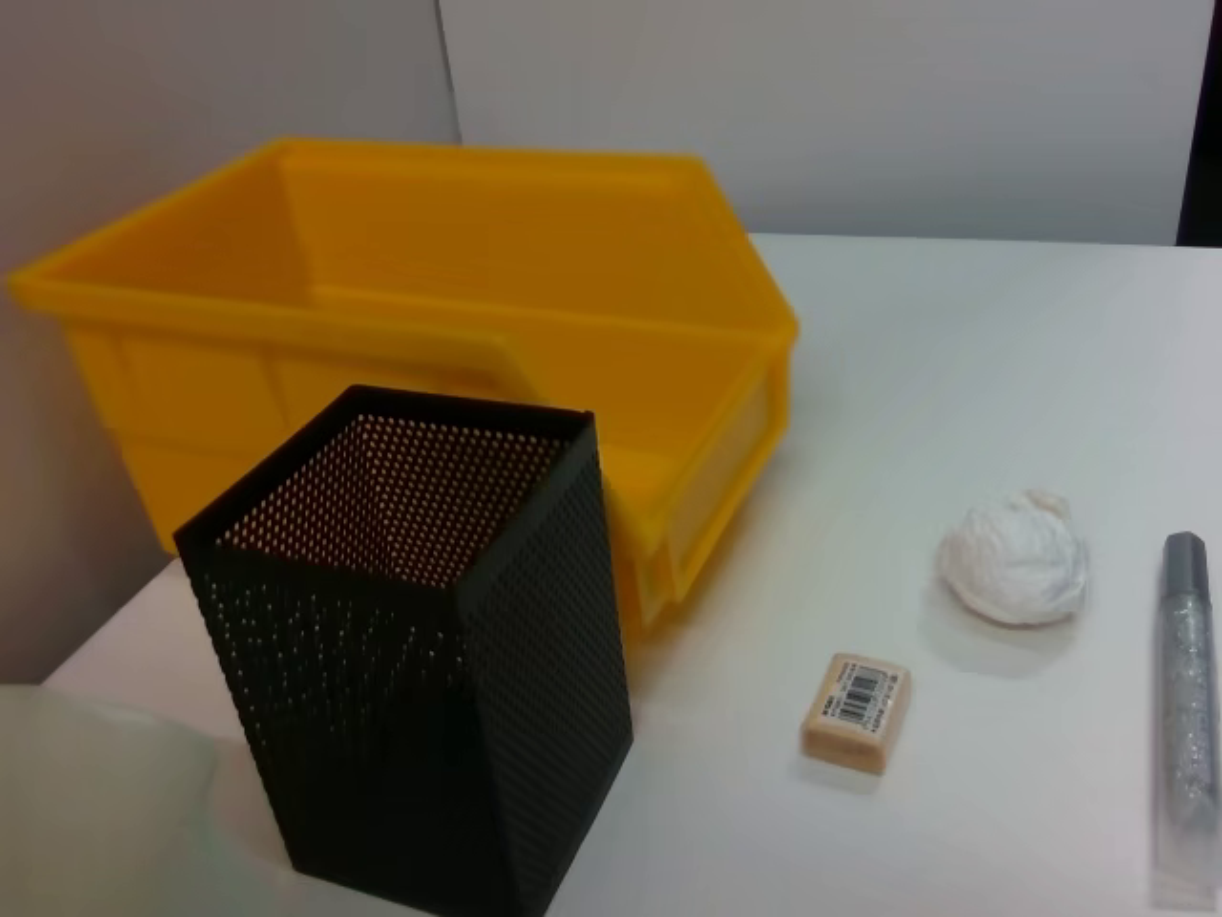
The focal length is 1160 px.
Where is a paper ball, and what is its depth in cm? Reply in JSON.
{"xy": [1011, 560], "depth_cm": 34.3}
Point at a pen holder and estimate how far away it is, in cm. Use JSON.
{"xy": [424, 640], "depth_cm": 23.7}
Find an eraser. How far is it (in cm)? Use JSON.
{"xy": [854, 709], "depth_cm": 31.9}
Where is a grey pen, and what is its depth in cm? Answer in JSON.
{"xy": [1182, 698], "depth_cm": 31.4}
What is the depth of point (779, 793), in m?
0.31
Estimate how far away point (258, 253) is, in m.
0.46
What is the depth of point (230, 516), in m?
0.27
